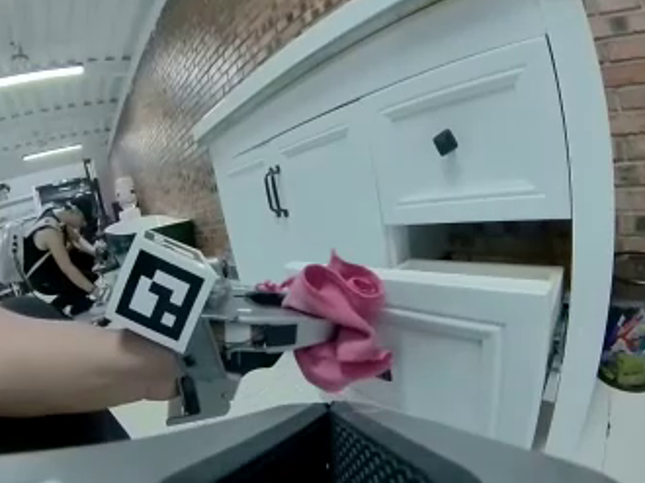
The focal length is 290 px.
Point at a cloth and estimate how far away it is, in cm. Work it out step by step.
Position in the image: (335, 319)
Opposite edges: (312, 265), (365, 378)
Apparent size = √((365 - 312)² + (378 - 265)²) = 125 px
Real size ≈ 11.6 cm
Distance = focal length × real size / apparent size = 290 × 11.6 / 125 = 26.9 cm
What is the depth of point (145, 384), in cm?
20.7
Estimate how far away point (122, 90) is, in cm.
382.3
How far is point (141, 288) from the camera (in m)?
0.19
